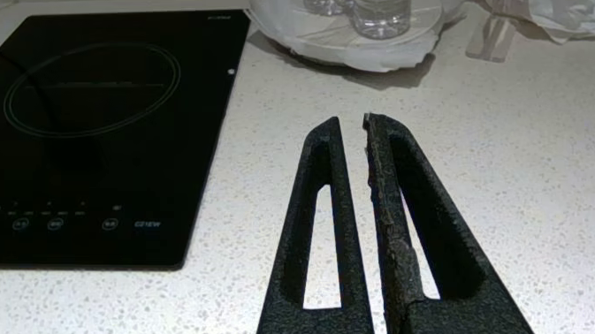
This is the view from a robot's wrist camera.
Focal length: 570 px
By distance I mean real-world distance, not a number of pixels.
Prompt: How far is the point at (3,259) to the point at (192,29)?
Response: 0.375m

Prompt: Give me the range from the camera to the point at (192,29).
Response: 0.719m

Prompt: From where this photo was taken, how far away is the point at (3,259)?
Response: 0.454m

